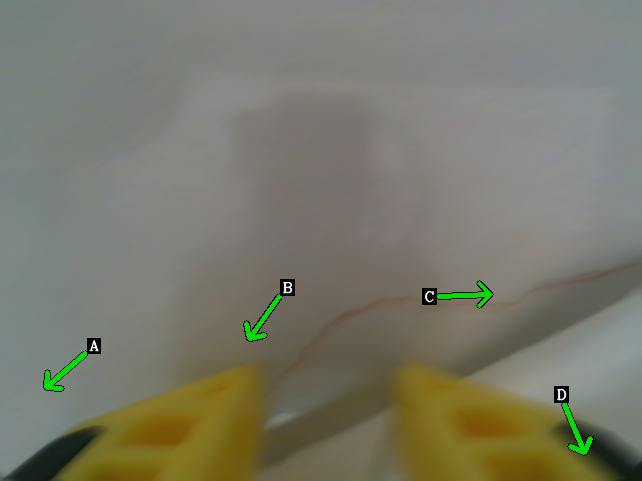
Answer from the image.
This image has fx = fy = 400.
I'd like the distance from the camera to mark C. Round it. 4 inches
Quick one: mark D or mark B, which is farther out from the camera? Mark B
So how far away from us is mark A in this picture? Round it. 4 inches
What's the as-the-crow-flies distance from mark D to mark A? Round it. 4 inches
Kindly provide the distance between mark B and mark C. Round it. 2 inches
